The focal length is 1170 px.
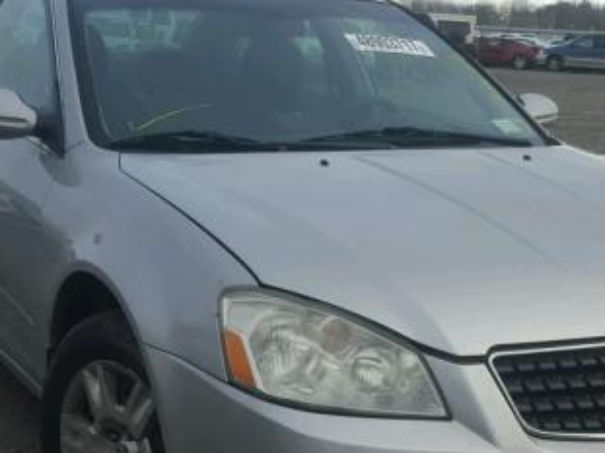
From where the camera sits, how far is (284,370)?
8.10 ft

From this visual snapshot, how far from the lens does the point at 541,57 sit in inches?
1866

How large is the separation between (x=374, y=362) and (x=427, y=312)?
0.16 meters

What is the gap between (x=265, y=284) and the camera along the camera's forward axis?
256cm

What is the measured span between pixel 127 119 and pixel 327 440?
58.4 inches

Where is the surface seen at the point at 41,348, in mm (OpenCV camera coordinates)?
(-770, 364, 3481)

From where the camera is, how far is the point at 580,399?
245 cm

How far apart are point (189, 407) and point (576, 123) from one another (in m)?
17.0

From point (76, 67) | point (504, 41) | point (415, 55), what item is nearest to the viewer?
point (76, 67)

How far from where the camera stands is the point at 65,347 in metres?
3.11

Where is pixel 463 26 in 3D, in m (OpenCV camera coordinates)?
(6.82, -8.44, 49.38)

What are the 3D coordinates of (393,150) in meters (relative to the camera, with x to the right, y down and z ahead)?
(0.28, -0.23, 3.59)

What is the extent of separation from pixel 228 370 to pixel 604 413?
2.66 ft

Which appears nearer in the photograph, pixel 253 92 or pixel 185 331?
pixel 185 331

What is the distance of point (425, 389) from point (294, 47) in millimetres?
1883

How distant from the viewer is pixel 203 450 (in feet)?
8.35

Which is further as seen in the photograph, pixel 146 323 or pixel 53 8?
pixel 53 8

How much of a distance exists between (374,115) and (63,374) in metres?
1.36

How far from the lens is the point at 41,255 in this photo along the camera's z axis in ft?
11.1

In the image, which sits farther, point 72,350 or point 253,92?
point 253,92

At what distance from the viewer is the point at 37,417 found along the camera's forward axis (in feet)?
14.2

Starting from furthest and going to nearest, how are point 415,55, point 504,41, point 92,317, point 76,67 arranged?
point 504,41, point 415,55, point 76,67, point 92,317

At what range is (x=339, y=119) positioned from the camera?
3.77m
